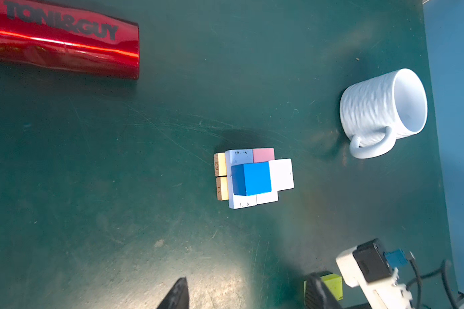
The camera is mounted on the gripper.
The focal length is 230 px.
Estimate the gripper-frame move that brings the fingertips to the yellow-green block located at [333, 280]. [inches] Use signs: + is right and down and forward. +5.0, +8.2, +6.1
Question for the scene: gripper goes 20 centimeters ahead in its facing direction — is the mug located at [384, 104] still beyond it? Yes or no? yes
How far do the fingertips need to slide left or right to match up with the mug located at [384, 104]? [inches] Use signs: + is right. +7.6
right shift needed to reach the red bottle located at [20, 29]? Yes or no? no
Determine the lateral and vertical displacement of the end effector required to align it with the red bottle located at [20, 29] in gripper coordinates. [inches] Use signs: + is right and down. -6.1, -3.6
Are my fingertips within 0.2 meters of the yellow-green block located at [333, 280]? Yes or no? no
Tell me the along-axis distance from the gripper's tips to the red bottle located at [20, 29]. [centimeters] 12.0
